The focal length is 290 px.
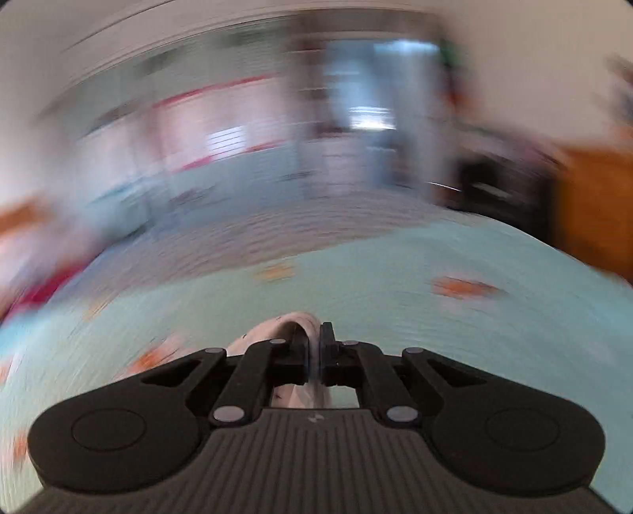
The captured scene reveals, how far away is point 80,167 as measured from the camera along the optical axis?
185.5 centimetres

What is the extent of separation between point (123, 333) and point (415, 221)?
87.1 cm

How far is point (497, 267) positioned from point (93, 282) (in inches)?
54.42

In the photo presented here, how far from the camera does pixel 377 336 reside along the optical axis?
16.52 inches

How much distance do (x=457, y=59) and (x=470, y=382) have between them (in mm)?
2744

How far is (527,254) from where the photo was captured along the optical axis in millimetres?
531

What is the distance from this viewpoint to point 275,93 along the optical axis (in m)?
2.04

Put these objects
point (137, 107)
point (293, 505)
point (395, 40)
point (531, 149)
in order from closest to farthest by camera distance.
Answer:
point (293, 505), point (531, 149), point (137, 107), point (395, 40)

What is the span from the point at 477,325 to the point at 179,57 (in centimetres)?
258.9

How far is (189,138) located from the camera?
2.02m

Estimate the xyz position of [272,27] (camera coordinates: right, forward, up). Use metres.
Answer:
(-0.368, 1.831, 1.891)

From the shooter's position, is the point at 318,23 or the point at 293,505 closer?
the point at 293,505

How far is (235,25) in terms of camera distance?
1761 mm

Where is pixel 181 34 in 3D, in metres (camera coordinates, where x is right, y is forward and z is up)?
(-1.107, 1.677, 1.829)

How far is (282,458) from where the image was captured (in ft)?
0.14

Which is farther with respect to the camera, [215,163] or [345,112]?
[345,112]

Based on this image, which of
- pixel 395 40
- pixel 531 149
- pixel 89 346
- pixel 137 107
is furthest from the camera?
pixel 395 40

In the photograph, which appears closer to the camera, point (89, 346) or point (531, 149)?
point (89, 346)

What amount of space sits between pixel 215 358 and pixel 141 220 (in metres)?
2.54

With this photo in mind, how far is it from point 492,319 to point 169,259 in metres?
1.06

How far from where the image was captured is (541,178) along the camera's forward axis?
3.058 feet

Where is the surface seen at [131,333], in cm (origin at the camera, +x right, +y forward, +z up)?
(-41.0, 54.5, -16.1)

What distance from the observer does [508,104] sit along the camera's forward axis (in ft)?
5.03
